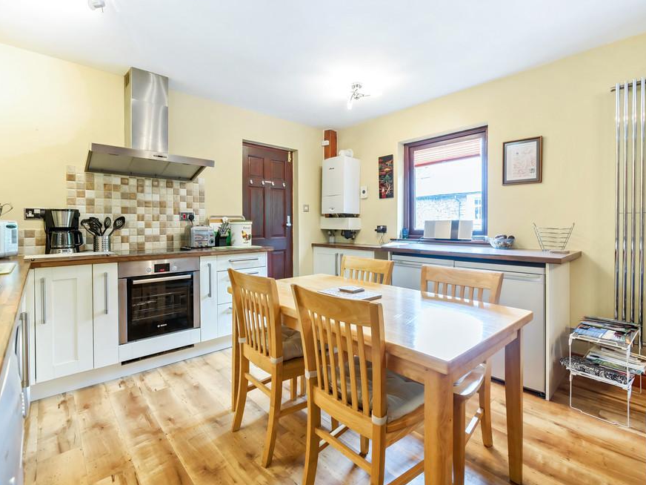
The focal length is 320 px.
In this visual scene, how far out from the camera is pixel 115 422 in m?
1.84

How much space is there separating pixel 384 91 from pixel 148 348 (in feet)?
10.4

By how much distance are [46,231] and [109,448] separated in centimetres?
171

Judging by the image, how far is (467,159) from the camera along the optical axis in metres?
3.42

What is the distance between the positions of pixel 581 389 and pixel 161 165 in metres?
3.68

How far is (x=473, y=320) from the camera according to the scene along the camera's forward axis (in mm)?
1358

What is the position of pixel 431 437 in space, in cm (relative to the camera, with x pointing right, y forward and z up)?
(33, 102, -60)

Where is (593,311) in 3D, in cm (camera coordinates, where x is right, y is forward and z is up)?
(205, 259, -52)

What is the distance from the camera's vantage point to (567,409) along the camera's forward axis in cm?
211

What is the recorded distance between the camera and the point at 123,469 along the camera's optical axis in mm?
1484

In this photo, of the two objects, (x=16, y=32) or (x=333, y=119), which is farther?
(x=333, y=119)

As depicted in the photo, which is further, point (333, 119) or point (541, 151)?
point (333, 119)

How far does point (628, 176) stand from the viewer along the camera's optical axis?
2.45 metres

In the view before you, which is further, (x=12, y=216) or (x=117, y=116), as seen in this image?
(x=117, y=116)

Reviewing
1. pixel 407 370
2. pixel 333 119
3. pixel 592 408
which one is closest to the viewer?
pixel 407 370

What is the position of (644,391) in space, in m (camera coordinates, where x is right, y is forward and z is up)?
(2.14, 2.29, -1.00)

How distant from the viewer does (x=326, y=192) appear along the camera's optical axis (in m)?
4.27

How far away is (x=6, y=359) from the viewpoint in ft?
2.00

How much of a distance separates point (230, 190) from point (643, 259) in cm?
353

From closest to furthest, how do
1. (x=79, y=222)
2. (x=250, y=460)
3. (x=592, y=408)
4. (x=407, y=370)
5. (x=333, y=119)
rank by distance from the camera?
(x=407, y=370) < (x=250, y=460) < (x=592, y=408) < (x=79, y=222) < (x=333, y=119)

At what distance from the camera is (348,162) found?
4.08m

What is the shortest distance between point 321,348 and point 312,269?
10.2 feet

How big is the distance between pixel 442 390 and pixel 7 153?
323 cm
